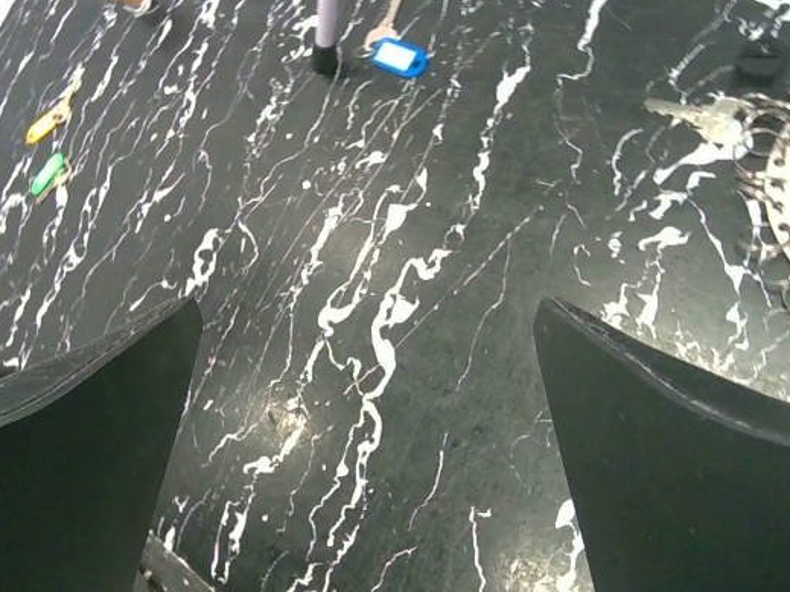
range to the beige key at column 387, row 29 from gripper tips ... 34 cm
